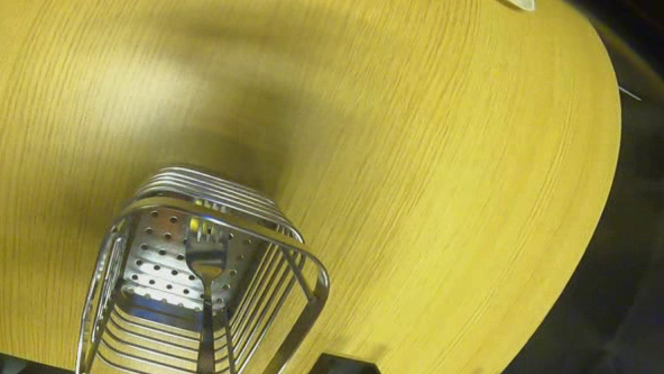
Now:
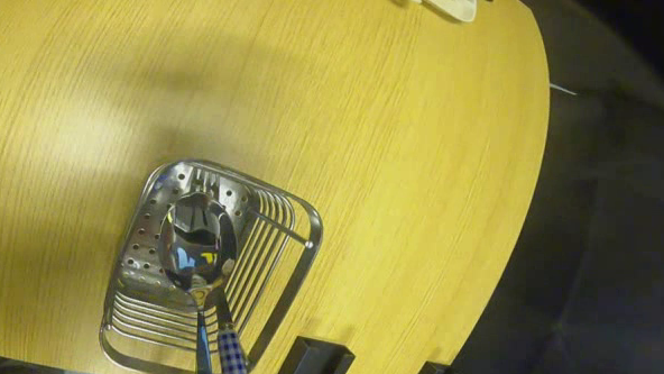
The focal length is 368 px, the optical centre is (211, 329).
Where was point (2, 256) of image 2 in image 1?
[9, 263]
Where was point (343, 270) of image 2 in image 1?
[380, 286]
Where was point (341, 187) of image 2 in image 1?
[383, 194]
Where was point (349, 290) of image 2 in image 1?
[385, 308]
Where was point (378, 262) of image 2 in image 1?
[422, 278]
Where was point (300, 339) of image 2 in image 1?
[324, 356]
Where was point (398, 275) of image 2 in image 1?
[443, 293]
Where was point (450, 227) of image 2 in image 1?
[508, 242]
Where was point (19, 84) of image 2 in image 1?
[7, 83]
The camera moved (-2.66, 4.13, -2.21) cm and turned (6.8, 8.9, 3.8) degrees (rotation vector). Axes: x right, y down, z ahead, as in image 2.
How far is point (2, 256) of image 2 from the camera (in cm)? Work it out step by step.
Same point in image 1: (9, 263)
Lens distortion: too large to triangulate
Depth by eye: about 22.1 cm
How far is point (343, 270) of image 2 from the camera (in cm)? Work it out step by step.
Same point in image 1: (380, 286)
Lens distortion: too large to triangulate
Depth by eye: about 27.2 cm
